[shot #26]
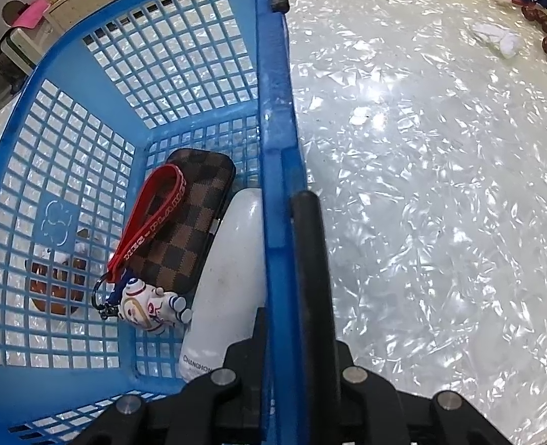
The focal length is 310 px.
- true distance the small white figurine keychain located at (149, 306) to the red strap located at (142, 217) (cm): 6.9
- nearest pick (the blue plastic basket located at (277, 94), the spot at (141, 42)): blue plastic basket located at (277, 94)
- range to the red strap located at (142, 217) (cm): 21.8
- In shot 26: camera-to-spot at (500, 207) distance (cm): 17.9
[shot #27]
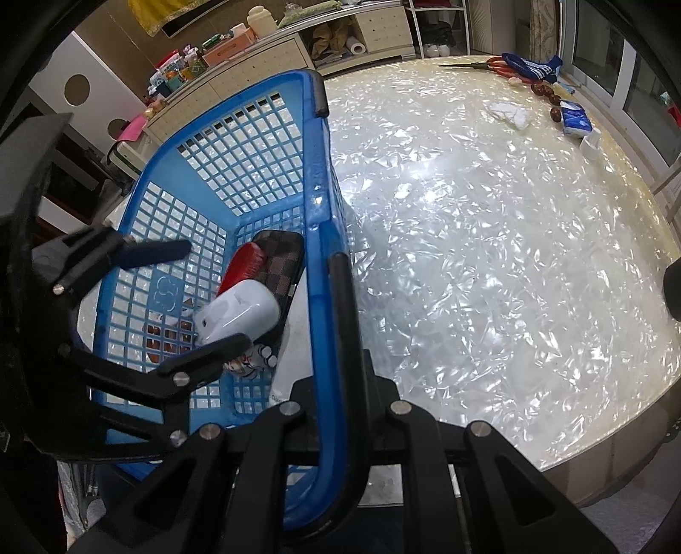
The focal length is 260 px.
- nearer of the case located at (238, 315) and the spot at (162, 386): spot at (162, 386)
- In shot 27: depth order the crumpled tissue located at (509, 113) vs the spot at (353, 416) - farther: crumpled tissue located at (509, 113)
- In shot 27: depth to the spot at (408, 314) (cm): 20.1
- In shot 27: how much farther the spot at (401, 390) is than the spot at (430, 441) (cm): 12.0
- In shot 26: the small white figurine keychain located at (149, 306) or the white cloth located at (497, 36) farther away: white cloth
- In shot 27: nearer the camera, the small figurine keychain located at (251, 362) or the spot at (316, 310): spot at (316, 310)
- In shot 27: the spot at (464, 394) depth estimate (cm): 16.8
